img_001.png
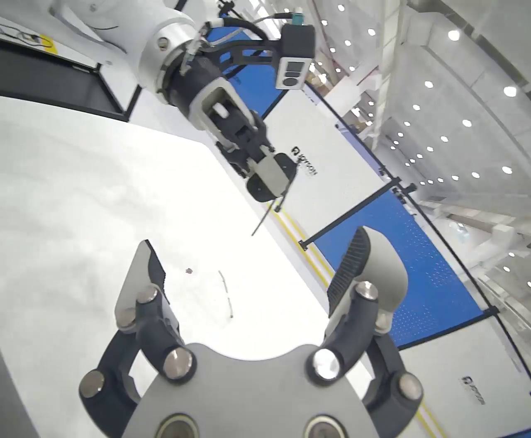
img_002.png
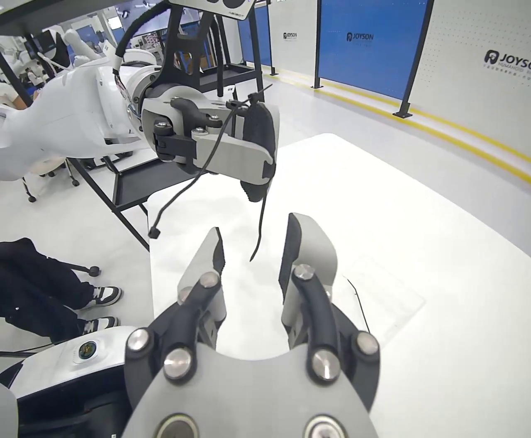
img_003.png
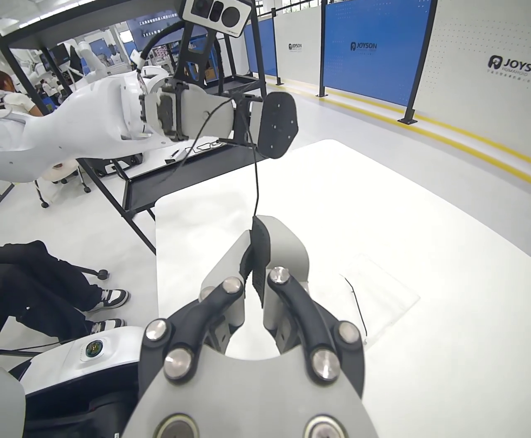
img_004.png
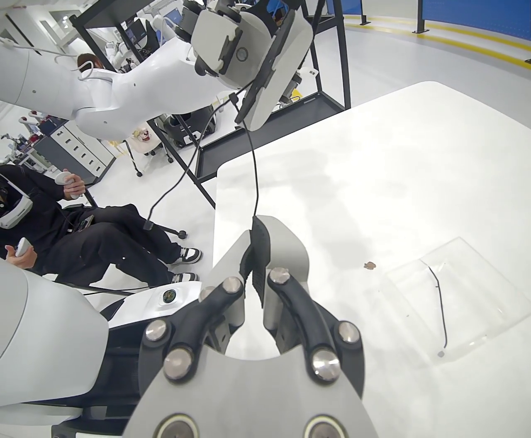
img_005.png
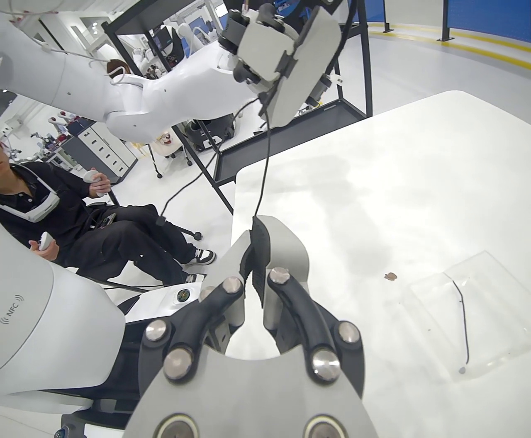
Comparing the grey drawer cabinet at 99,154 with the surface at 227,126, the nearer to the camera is the surface at 227,126.
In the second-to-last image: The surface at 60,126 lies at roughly 1977mm from the camera.
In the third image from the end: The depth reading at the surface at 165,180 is 894mm.
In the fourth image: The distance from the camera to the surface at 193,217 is 1285mm.
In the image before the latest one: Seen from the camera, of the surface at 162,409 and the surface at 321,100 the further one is the surface at 321,100.
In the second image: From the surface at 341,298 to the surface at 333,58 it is 2954mm.
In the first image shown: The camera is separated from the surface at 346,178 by 1868mm.
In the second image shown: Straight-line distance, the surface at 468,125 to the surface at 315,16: 2300mm.
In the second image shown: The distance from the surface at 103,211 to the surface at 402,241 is 1583mm.
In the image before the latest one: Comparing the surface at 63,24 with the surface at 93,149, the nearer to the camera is the surface at 93,149.
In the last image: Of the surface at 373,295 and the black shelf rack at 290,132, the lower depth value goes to the surface at 373,295.
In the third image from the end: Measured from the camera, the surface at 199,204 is 494mm away.
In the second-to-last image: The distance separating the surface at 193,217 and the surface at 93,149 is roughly 1904mm.
